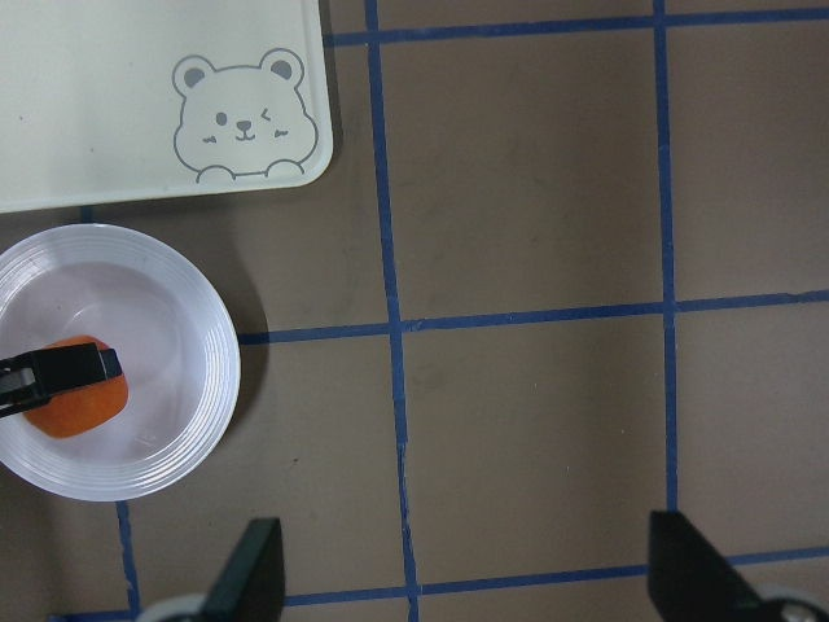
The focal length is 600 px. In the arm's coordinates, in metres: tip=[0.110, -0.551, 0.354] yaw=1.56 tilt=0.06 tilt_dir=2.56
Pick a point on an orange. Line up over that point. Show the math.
Orange: at (73, 414)
Spot straight below the gripper: (419, 360)
Error right in the picture ≈ -0.244 m
Error up in the picture ≈ -0.020 m
Picture right, in the arm's axes = (cos(yaw), sin(yaw)) = (cos(1.56), sin(1.56)) = (0.011, 1.000)
Picture up, in the arm's axes = (-sin(yaw), cos(yaw)) = (-1.000, 0.011)
Move = error right × picture right + error up × picture up = -0.244 × (0.011, 1.000) + (-0.020) × (-1.000, 0.011) = (0.017, -0.244) m
Target = tip + move = (0.110, -0.551) + (0.017, -0.244) = (0.127, -0.795) m
Distance to move = √(0.017² + (-0.244)²) = 0.245 m
Already lined up (within 0.02 m)? 0.245 ≥ 0.02, so no
